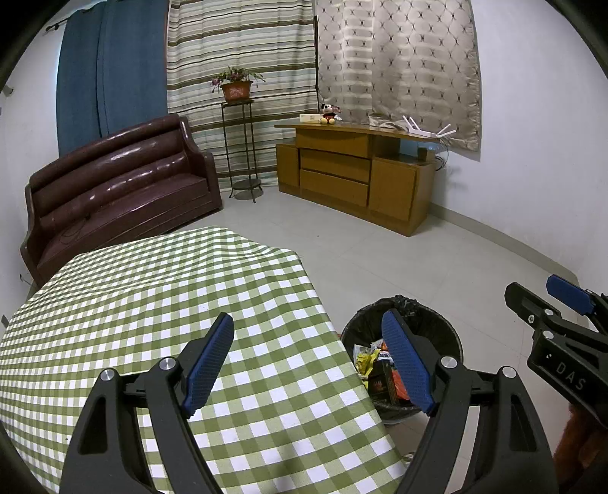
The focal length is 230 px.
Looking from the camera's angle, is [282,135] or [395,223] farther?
[282,135]

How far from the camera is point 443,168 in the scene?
1457 millimetres

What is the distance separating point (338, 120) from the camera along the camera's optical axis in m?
1.630

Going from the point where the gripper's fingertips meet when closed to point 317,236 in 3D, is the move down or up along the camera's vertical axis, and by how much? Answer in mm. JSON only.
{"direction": "up", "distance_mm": 157}

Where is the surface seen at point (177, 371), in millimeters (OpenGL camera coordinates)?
(-47, -42, -68)

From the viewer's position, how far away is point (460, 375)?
0.062 metres

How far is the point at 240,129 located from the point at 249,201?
68.8 centimetres

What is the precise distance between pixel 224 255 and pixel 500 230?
1869 millimetres

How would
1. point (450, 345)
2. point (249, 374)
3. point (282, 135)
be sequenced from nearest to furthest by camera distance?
1. point (249, 374)
2. point (450, 345)
3. point (282, 135)

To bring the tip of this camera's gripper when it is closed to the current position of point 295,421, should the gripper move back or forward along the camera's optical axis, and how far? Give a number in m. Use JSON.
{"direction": "forward", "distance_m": 0.029}

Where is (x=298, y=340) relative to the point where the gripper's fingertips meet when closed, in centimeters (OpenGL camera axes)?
(-0.8, -5.2, -9.8)

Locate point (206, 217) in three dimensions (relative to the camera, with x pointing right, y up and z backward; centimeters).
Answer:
(-83.1, 31.8, -179.8)

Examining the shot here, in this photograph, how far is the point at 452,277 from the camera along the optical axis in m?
1.107

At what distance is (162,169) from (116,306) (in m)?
1.915

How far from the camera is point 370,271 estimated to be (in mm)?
1186

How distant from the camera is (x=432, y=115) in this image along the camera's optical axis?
1.285 metres

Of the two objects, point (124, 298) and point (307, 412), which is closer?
point (307, 412)

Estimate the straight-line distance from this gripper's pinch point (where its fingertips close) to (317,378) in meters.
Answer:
0.099

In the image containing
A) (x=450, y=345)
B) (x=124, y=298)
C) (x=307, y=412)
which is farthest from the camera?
(x=450, y=345)

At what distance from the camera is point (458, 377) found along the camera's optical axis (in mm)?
61

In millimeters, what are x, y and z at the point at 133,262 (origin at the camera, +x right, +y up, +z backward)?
(-357, -13, -384)

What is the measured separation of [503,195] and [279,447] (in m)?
1.868

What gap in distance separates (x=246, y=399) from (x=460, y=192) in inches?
73.38

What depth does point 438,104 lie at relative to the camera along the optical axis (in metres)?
1.210

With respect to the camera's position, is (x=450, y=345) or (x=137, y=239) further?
(x=137, y=239)

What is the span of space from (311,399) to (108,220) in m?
1.770

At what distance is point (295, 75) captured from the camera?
1765 millimetres
